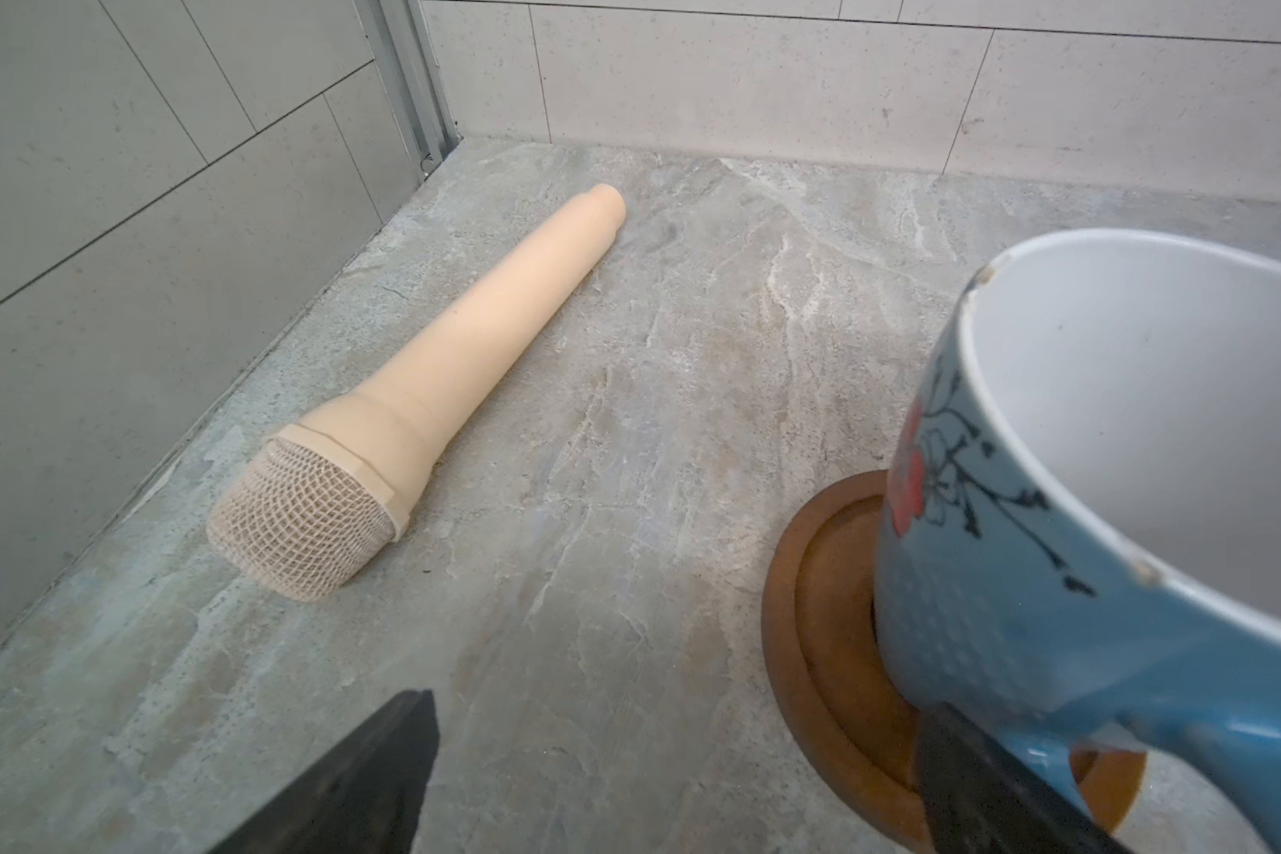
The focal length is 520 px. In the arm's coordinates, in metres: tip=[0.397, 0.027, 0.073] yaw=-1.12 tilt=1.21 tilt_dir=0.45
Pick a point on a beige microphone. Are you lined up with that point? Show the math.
Beige microphone: at (442, 373)
Where the gripper would land if lowered straight down: (684, 780)
Error right in the picture ≈ -0.091 m
Error up in the picture ≈ 0.115 m
Picture right, in the arm's axes = (cos(yaw), sin(yaw)) = (cos(-1.12), sin(-1.12)) = (0.436, -0.900)
Picture up, in the arm's axes = (-sin(yaw), cos(yaw)) = (0.900, 0.436)
Move = error right × picture right + error up × picture up = -0.091 × (0.436, -0.900) + 0.115 × (0.900, 0.436) = (0.064, 0.132) m
Goal = tip + move = (0.397, 0.027) + (0.064, 0.132) = (0.461, 0.159) m
Length of the move = √(0.064² + 0.132²) = 0.147 m
Lined up (within 0.02 m)? 0.147 ≥ 0.02, so no
